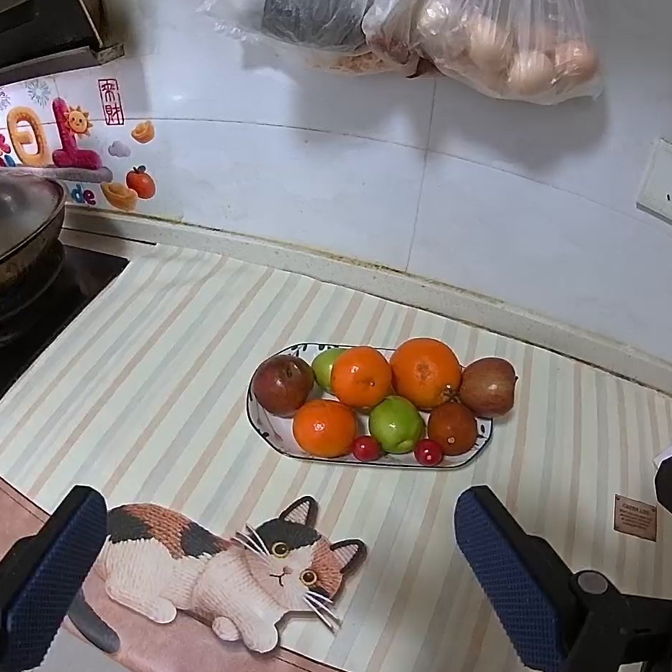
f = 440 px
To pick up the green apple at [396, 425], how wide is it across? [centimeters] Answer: 5.1 cm.
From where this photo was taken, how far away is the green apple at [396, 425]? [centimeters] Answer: 41.7 cm.
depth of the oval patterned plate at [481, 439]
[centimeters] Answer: 43.3 cm.
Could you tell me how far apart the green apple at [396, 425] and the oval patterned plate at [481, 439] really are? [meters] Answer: 0.106 m.
